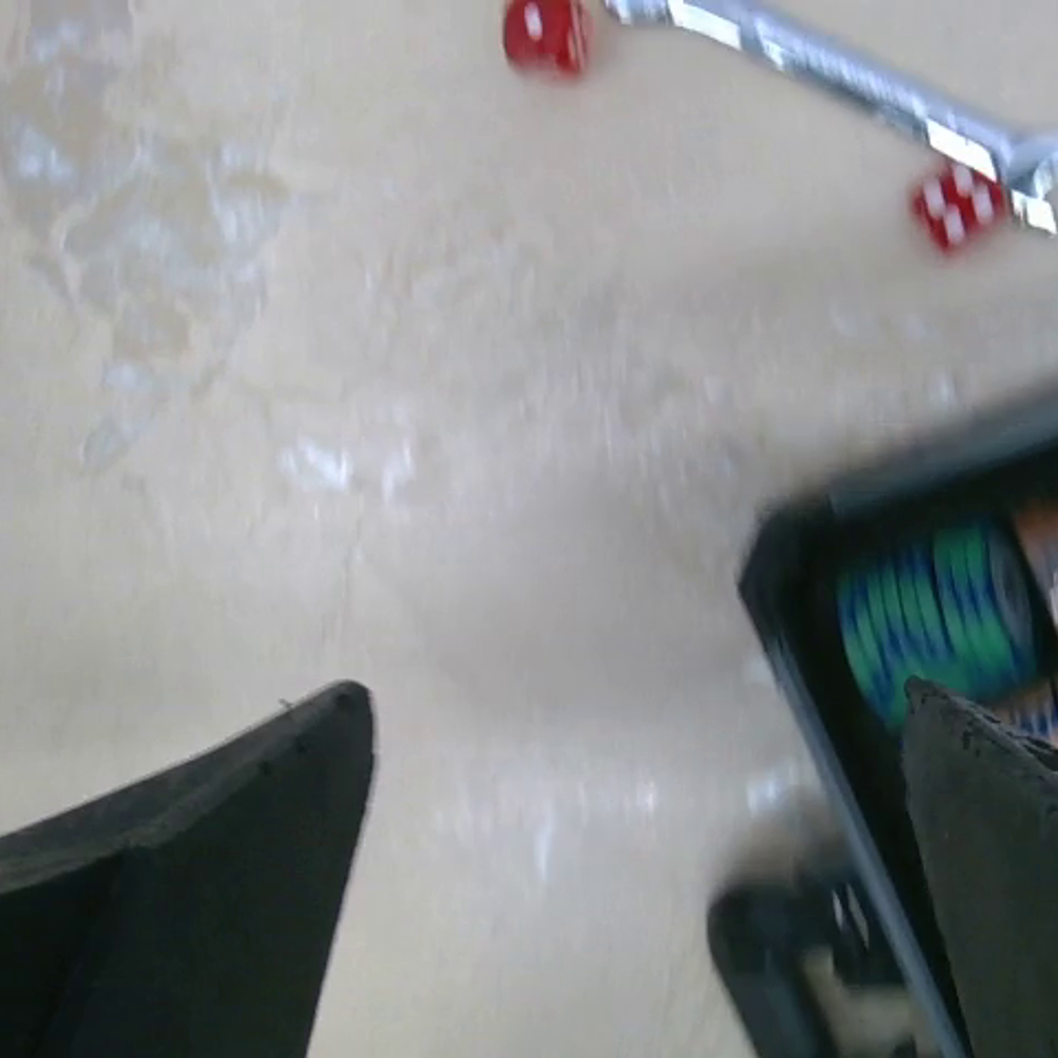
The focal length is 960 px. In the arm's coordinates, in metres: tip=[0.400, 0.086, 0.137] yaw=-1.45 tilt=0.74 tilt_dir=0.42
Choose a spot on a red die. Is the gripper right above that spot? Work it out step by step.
Red die: pixel (549, 54)
Going straight down, the gripper lands at: (754, 588)
Error right in the picture ~ -0.053 m
Error up in the picture ~ 0.140 m
Picture right, in the arm's axes = (cos(yaw), sin(yaw)) = (cos(-1.45), sin(-1.45)) = (0.121, -0.993)
Picture up, in the arm's axes = (-sin(yaw), cos(yaw)) = (0.993, 0.121)
Move = error right * picture right + error up * picture up = -0.053 * (0.121, -0.993) + 0.140 * (0.993, 0.121) = (0.133, 0.070) m
New position = tip + move = (0.400, 0.086) + (0.133, 0.070) = (0.533, 0.156) m
Length of the move = sqrt(0.133**2 + 0.070**2) = 0.150 m
Lined up (within 0.02 m)? 0.150 >= 0.02, so no
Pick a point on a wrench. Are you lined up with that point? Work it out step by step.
Wrench: pixel (1037, 164)
Going straight down, the gripper lands at: (754, 588)
Error right in the picture ~ 0.068 m
Error up in the picture ~ 0.108 m
Picture right, in the arm's axes = (cos(yaw), sin(yaw)) = (cos(-1.45), sin(-1.45)) = (0.121, -0.993)
Picture up, in the arm's axes = (-sin(yaw), cos(yaw)) = (0.993, 0.121)
Move = error right * picture right + error up * picture up = 0.068 * (0.121, -0.993) + 0.108 * (0.993, 0.121) = (0.115, -0.054) m
New position = tip + move = (0.400, 0.086) + (0.115, -0.054) = (0.515, 0.032) m
Length of the move = sqrt(0.115**2 + (-0.054)**2) = 0.127 m
Lined up (within 0.02 m)? 0.127 >= 0.02, so no
